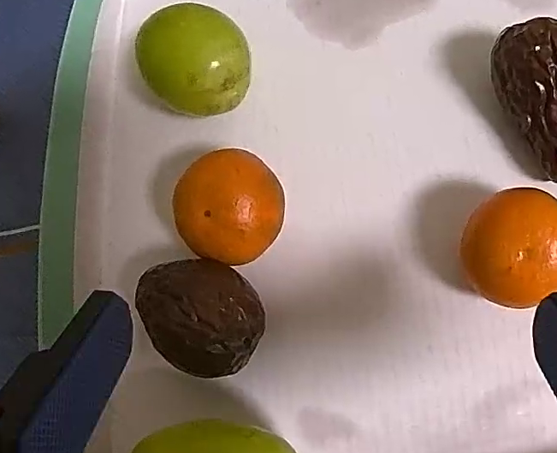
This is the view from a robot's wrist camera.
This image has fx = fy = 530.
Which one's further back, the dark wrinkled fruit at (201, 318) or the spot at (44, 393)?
dark wrinkled fruit at (201, 318)
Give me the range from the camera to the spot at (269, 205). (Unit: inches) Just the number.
6.1
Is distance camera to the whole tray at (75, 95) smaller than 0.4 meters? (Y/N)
Y
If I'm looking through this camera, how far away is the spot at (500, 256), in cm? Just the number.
13.3
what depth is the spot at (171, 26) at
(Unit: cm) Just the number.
16.7
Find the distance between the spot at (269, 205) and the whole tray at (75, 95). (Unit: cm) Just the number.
9.2
